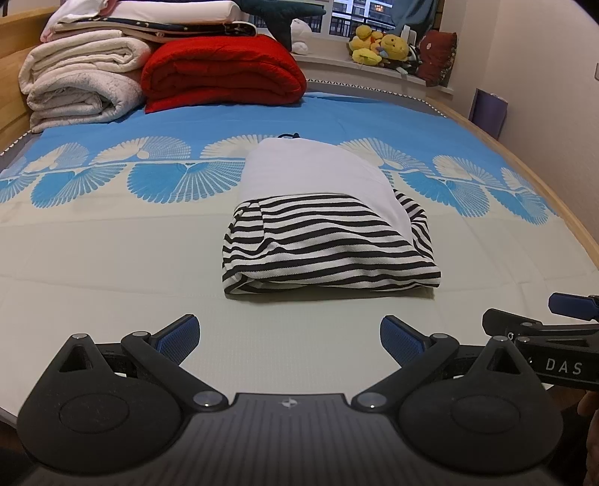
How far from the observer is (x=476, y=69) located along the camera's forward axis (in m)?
1.07

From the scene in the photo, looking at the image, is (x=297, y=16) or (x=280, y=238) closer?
(x=280, y=238)

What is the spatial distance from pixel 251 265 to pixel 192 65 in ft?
2.63

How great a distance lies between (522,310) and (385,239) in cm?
29.3

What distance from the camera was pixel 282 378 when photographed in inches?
10.16

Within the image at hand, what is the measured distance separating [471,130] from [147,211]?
1354 millimetres

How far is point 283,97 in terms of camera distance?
879 millimetres

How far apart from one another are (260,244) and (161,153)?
0.44 m

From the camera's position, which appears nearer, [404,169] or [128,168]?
[128,168]

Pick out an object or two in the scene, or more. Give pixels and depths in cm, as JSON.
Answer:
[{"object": "folded red blanket", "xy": [221, 71], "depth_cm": 75.6}, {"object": "purple bag", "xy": [490, 116], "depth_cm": 110.7}]

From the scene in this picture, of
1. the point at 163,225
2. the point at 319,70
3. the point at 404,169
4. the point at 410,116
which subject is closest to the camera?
the point at 163,225

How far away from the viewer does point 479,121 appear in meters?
1.17

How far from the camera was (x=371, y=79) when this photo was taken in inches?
50.01

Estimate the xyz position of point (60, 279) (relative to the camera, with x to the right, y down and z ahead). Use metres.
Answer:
(-0.337, 0.044, 0.304)

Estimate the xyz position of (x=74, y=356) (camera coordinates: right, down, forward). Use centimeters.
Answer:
(-7.6, 3.7, 7.1)

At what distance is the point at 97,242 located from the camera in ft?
1.19

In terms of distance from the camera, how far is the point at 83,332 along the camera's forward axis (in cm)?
25.8

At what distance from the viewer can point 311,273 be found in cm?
31.4
